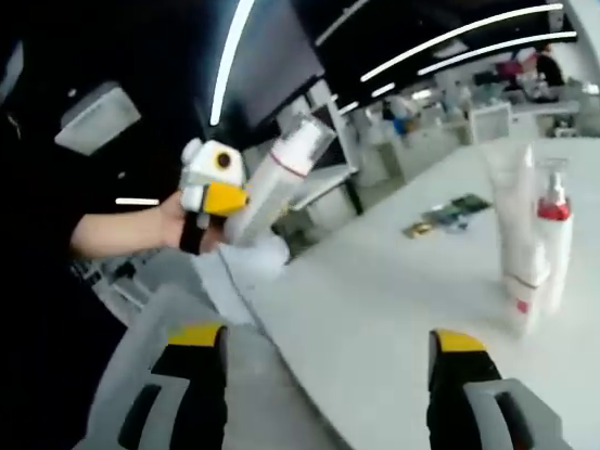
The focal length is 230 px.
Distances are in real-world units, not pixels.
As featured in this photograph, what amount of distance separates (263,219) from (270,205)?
0.54 inches

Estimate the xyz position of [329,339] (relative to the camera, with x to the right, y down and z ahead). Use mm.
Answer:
(39, 164, 298)

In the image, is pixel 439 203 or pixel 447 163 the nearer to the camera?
pixel 439 203

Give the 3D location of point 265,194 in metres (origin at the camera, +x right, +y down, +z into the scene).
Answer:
(-0.025, -0.022, 0.164)

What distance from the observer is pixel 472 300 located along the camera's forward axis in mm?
221

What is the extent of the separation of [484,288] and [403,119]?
307.2cm

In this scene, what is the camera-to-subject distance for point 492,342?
0.155 metres

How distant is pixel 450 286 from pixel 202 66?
11.152ft

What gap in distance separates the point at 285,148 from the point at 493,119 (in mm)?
1887

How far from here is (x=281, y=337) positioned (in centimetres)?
34.7

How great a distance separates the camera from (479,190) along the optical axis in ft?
1.502

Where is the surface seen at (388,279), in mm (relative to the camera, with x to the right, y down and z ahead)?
(148, 92, 359)

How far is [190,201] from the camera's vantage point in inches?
8.06

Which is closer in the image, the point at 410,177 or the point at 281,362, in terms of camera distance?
the point at 281,362

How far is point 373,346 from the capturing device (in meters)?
0.249

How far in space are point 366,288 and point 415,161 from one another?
2.822 metres

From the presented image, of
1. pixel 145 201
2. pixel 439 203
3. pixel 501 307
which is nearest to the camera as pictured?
pixel 501 307

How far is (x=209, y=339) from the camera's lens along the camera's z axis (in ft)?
0.298

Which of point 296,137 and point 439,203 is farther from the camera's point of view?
point 439,203

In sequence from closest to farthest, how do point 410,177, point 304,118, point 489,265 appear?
point 304,118
point 489,265
point 410,177

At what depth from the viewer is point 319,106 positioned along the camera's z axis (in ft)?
2.283

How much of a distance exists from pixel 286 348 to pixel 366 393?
0.507 feet

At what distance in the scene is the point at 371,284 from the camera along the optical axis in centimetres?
37.0
